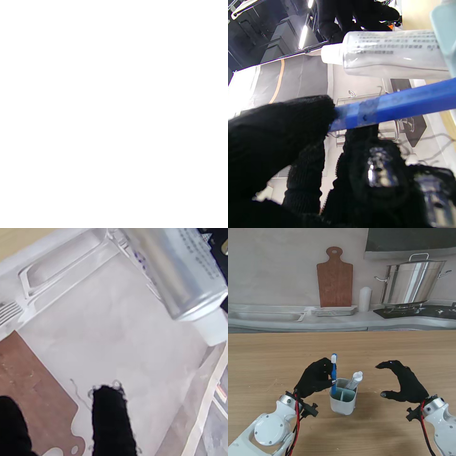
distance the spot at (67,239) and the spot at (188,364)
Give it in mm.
approximately 537 mm

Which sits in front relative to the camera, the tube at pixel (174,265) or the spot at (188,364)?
the tube at pixel (174,265)

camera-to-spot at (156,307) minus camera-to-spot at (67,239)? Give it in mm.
approximately 167 mm

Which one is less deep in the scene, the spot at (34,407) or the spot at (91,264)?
the spot at (34,407)

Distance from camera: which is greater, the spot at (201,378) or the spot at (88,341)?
the spot at (201,378)

